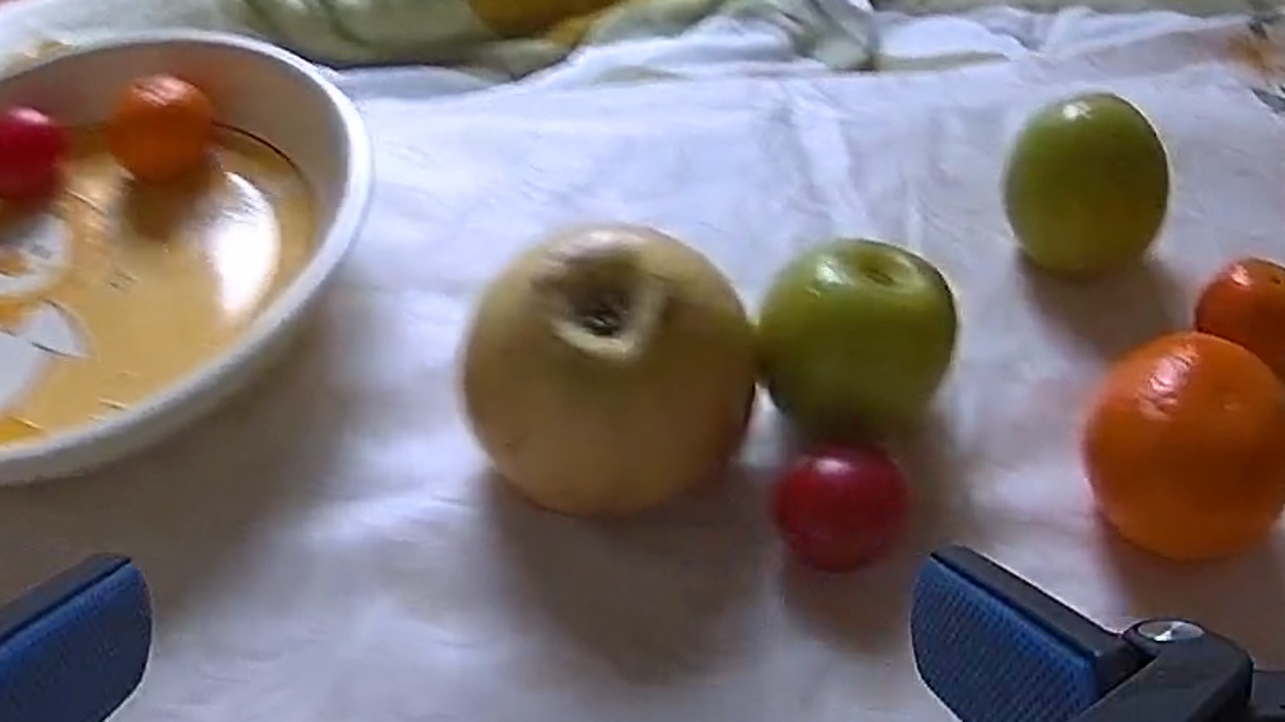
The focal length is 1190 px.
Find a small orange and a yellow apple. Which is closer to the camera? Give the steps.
Small orange: at (160, 128), depth ≈ 36.7 cm
Yellow apple: at (606, 367), depth ≈ 25.1 cm
Compare the depths: 25.1 < 36.7
Answer: yellow apple
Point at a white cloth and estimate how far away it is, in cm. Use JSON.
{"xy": [531, 614], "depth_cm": 26.2}
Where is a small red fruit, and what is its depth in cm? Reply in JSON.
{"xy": [24, 152], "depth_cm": 37.1}
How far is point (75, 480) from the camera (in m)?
0.297
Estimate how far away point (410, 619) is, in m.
0.264
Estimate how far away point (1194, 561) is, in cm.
25.4
